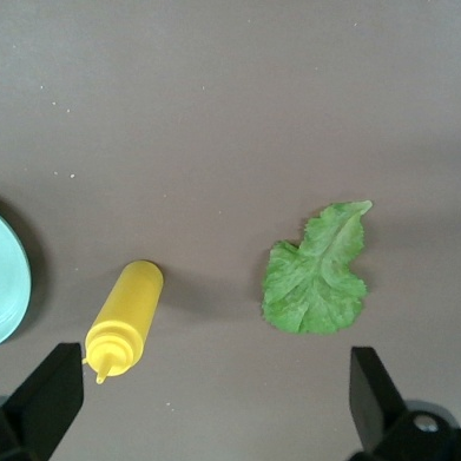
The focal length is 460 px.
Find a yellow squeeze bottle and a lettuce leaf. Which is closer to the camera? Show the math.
Yellow squeeze bottle: pixel (114, 341), depth: about 35.8 cm
Lettuce leaf: pixel (314, 294), depth: about 49.9 cm
Compare the depths: 35.8 < 49.9
Answer: yellow squeeze bottle
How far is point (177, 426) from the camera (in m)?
0.56
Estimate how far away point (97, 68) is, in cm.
45.9
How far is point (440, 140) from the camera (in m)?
0.47
